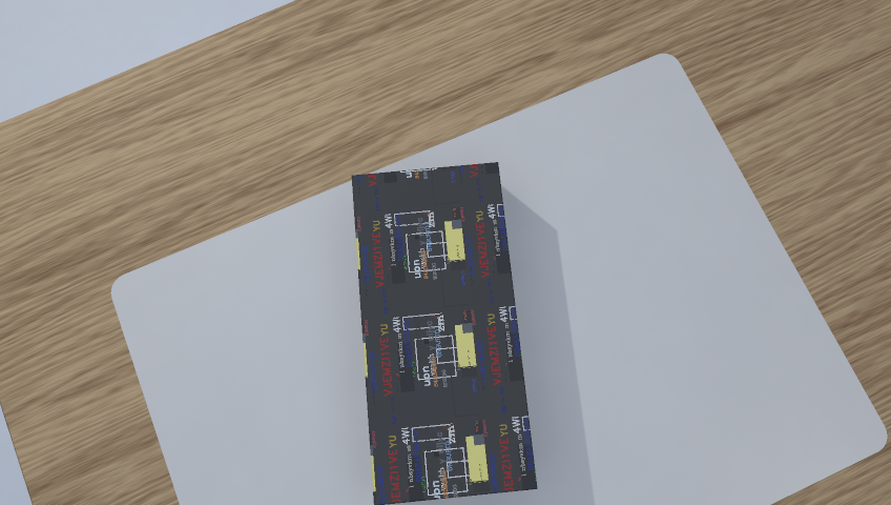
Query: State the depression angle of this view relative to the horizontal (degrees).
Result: 78
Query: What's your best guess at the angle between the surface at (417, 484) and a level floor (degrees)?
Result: 0
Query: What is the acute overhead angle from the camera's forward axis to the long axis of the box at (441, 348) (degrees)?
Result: 6
